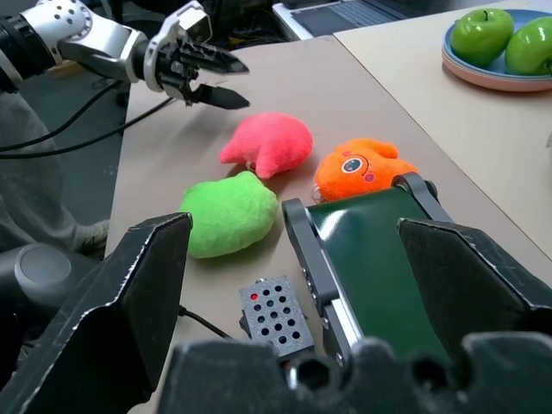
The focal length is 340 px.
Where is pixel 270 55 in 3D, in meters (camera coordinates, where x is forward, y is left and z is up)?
(0.590, 0.002, 0.263)

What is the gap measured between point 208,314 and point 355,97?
0.364 m

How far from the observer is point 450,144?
40.6 cm

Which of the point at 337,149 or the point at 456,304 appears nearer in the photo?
the point at 456,304

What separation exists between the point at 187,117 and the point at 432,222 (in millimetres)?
445

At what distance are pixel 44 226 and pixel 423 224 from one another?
118.5cm

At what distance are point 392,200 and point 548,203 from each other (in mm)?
190

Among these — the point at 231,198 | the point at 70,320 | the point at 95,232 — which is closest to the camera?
the point at 70,320

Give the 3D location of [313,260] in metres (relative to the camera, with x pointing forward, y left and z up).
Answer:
(0.234, -0.029, -0.037)

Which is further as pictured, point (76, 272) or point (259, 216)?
point (76, 272)

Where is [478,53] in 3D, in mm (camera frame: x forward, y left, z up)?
(468, -287, 213)

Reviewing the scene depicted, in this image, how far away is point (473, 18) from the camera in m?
0.461

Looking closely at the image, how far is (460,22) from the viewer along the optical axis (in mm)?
474

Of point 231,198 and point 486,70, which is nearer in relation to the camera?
point 231,198

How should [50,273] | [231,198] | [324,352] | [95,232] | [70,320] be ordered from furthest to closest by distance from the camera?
1. [95,232]
2. [50,273]
3. [231,198]
4. [324,352]
5. [70,320]

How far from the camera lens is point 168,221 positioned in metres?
0.085

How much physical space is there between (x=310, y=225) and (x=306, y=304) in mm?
76

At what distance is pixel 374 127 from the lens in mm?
440

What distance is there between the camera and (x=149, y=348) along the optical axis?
0.067 m

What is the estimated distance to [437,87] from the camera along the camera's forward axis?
1.610 ft

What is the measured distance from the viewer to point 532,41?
42.0cm

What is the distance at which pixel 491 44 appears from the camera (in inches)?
17.95

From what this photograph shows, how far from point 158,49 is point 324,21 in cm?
76.7
